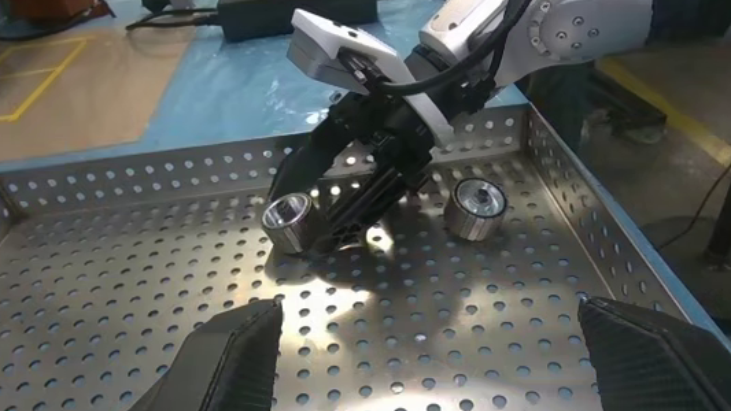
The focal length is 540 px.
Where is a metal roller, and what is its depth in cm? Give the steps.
Pixel: (476, 204)
Endpoints: (450, 199), (501, 220)
Size in the image = √((501 - 450)² + (220 - 199)²) = 55 px
Real size ≈ 3.2 cm
Depth = focal length · real size / size in the image = 540 · 3.2 / 55 = 31.4 cm
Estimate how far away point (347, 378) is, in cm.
25.3
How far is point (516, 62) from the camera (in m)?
0.331
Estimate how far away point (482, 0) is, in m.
0.320
